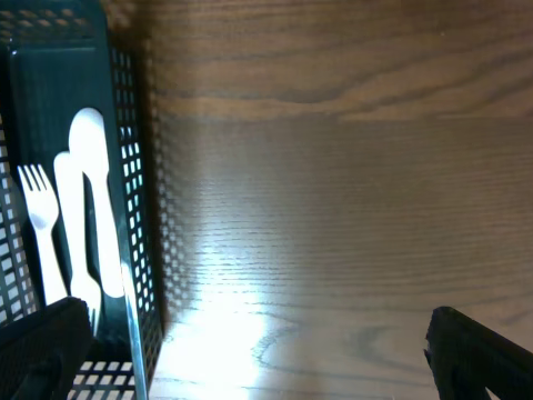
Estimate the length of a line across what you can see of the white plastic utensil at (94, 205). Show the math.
Physical size ≈ 15.4 cm
Edges: (83, 109), (105, 293)
Apparent size = √((105 − 83)² + (293 − 109)²) = 185 px
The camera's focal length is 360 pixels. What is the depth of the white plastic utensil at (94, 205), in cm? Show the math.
Distance = focal length × physical size ÷ apparent size = 360 × 15.4 ÷ 185 = 30.0 cm
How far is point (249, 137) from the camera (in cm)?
28.7
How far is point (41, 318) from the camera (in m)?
0.083
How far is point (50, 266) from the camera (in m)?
0.305
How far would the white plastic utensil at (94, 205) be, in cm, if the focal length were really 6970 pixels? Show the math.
Distance = focal length × physical size ÷ apparent size = 6970 × 15.4 ÷ 185 = 580.2 cm
